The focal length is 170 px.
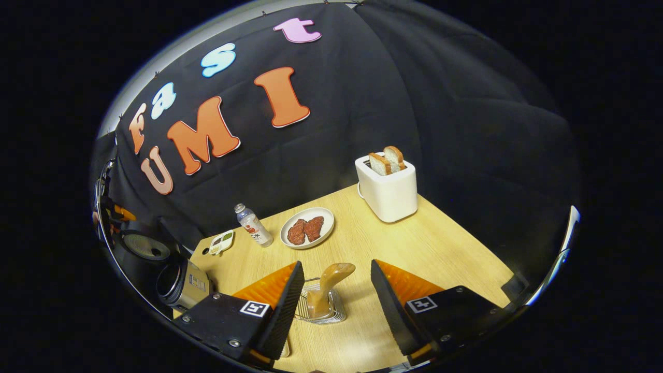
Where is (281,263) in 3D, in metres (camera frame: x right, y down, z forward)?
(-0.151, 0.246, 0.430)

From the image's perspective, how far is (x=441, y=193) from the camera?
2.240 feet

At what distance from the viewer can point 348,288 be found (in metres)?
0.295

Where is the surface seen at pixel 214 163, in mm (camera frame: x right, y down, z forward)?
(-533, -134, 603)

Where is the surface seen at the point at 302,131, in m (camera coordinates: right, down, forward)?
(-0.121, -0.264, 0.622)

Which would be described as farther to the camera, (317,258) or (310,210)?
(310,210)

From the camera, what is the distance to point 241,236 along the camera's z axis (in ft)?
2.105

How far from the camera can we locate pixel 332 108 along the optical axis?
0.596 meters

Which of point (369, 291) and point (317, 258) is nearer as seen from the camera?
point (369, 291)

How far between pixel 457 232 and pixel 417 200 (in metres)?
0.152

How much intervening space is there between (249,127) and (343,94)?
16.16 inches

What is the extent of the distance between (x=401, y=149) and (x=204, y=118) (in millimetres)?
918

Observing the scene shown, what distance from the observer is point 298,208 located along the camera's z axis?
69.6cm

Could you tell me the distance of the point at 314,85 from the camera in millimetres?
542

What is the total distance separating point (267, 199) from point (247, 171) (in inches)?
6.86

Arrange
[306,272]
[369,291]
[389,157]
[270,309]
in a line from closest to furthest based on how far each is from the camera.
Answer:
[270,309], [369,291], [306,272], [389,157]

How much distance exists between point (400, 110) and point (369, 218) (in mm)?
560

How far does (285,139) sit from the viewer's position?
0.624 m

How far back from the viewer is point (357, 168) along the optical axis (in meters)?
0.507

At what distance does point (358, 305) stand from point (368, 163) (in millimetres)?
431

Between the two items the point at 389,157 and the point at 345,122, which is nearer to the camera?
the point at 389,157

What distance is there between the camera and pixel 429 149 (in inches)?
25.54

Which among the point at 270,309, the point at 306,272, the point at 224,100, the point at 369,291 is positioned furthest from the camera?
the point at 224,100
